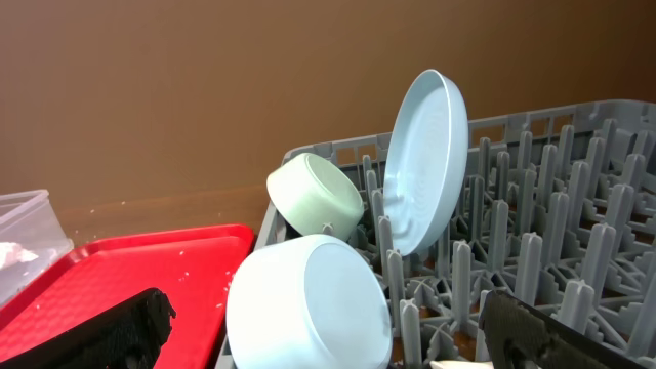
With 57 centimetres more along my pointing direction, would I still be short of the red tray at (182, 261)? -> No
How far should the hand move laterally to line up with the plate at (428, 144)? No need to be exact. Say it as you would aloud. -> Right: eleven centimetres
Going 40 centimetres along the direction the fingers point: short of the plate at (428, 144) still? -> No
